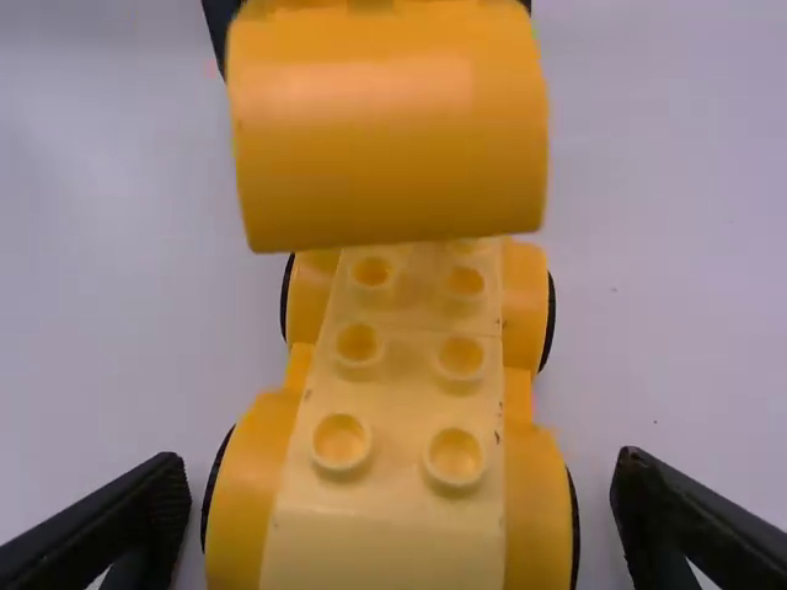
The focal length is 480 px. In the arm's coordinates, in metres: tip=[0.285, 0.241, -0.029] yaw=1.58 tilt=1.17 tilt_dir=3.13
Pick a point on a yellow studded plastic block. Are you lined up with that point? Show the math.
Yellow studded plastic block: pixel (391, 497)
Going straight down, the gripper lands at: (398, 477)
Offset right in the picture ≈ -0.002 m
Offset up in the picture ≈ -0.015 m
Picture right, in the arm's axes = (cos(yaw), sin(yaw)) = (cos(1.58), sin(1.58)) = (-0.009, 1.000)
Picture up, in the arm's axes = (-sin(yaw), cos(yaw)) = (-1.000, -0.009)
Move = offset right × picture right + offset up × picture up = -0.002 × (-0.009, 1.000) + (-0.015) × (-1.000, -0.009) = (0.015, -0.002) m
New position = tip + move = (0.285, 0.241) + (0.015, -0.002) = (0.300, 0.239) m
Distance to move = √(0.015² + (-0.002)²) = 0.015 m
Lined up (within 0.02 m)? 0.015 < 0.02, so yes
